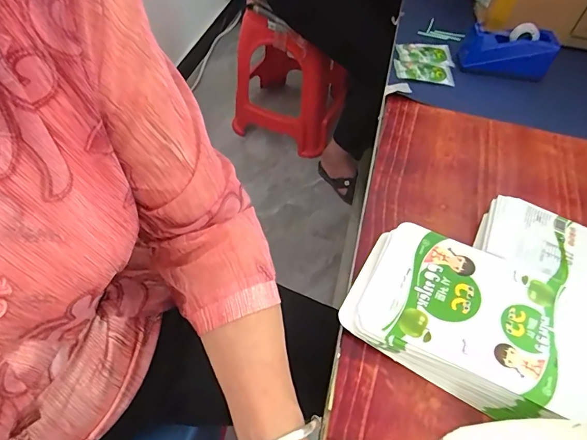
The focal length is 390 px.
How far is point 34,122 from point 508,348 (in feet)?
1.33

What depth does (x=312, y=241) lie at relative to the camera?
1.19m

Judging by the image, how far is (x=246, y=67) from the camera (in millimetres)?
1253

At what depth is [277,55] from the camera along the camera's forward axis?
1.53 meters

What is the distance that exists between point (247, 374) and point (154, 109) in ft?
0.61

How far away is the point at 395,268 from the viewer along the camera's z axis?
0.43 meters

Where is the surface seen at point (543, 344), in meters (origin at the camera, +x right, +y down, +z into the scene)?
(0.240, 0.119, 0.369)

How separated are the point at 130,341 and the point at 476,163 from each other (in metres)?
0.51

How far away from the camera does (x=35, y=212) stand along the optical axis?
202mm

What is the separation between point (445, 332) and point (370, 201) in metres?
0.20

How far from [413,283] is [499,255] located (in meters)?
0.11

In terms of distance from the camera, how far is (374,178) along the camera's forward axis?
1.784 ft

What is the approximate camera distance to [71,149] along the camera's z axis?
215mm

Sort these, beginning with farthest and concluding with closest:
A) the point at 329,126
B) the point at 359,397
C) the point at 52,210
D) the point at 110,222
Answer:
1. the point at 329,126
2. the point at 359,397
3. the point at 110,222
4. the point at 52,210

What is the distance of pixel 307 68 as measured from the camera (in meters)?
1.15

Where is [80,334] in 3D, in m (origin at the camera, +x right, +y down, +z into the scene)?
(-0.160, 0.086, 0.302)

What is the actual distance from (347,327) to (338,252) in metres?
0.73

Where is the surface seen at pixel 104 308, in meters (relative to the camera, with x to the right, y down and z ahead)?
(-0.157, 0.074, 0.334)

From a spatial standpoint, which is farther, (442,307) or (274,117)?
(274,117)

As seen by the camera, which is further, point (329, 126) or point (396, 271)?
point (329, 126)

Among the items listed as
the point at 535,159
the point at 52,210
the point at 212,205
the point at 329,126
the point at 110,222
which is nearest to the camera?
the point at 52,210

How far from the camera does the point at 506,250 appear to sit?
0.44 metres

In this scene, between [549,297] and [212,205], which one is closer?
[212,205]
